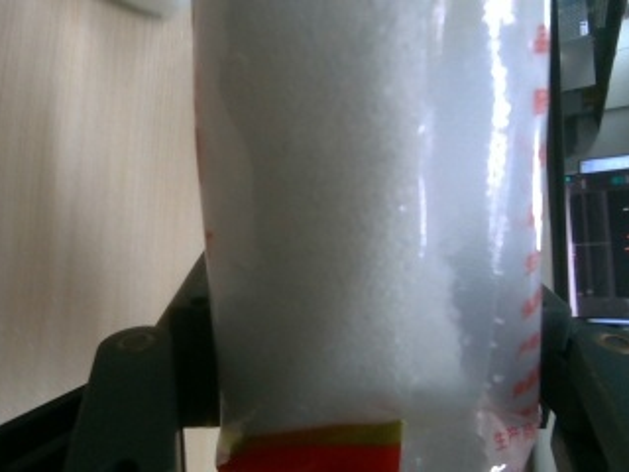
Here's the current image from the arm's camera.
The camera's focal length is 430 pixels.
Q: In the actual world, the point at (559, 398) is how far from the bag @ (364, 225)? Give it in inches.
A: Estimated: 1.8 in.
Q: What distance separates the bag @ (364, 225) from the camera? Give it in inches.
A: Somewhere near 2.4 in.
Q: I want to know how far the point at (20, 54) is from the point at (628, 252). Give it in inches.
A: It comes to 116.8 in.
Q: Ranking the point at (124, 294) and the point at (42, 54) by distance from the camera, which comes out farther?
A: the point at (124, 294)
Q: Which is closest to the camera between the point at (628, 252) and the point at (99, 270)?
A: The point at (99, 270) is nearer the lens.
